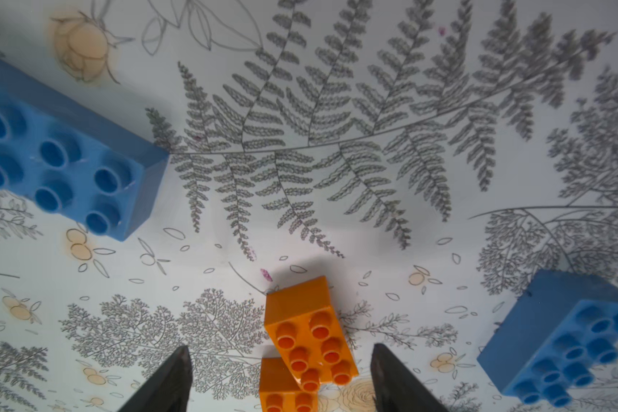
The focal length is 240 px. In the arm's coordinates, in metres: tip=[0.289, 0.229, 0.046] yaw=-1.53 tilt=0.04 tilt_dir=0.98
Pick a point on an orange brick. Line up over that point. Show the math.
Orange brick: at (302, 325)
Where the gripper would land: (280, 326)
Gap right in the image ≈ 0.010 m
Gap up in the image ≈ 0.001 m
Image right, in the arm's axes = (cos(yaw), sin(yaw)) = (cos(-1.53), sin(-1.53)) = (0.041, -0.999)
Image up, in the arm's axes = (-sin(yaw), cos(yaw)) = (0.999, 0.041)
Move = gap right × image right + gap up × image up = 0.010 × (0.041, -0.999) + 0.001 × (0.999, 0.041) = (0.001, -0.010) m
New position = tip + move = (0.289, 0.229) + (0.001, -0.010) = (0.290, 0.219) m
Distance to move = √(0.001² + (-0.010)²) = 0.010 m
Already lined up (within 0.02 m)? 0.010 < 0.02, so yes
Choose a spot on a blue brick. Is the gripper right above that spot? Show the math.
Blue brick: at (7, 129)
Where the gripper would land: (280, 326)
Gap right in the image ≈ -0.078 m
Gap up in the image ≈ 0.077 m
Image right, in the arm's axes = (cos(yaw), sin(yaw)) = (cos(-1.53), sin(-1.53)) = (0.041, -0.999)
Image up, in the arm's axes = (-sin(yaw), cos(yaw)) = (0.999, 0.041)
Move = gap right × image right + gap up × image up = -0.078 × (0.041, -0.999) + 0.077 × (0.999, 0.041) = (0.074, 0.081) m
New position = tip + move = (0.289, 0.229) + (0.074, 0.081) = (0.363, 0.310) m
Distance to move = √(0.074² + 0.081²) = 0.110 m
Lined up (within 0.02 m)? 0.110 ≥ 0.02, so no
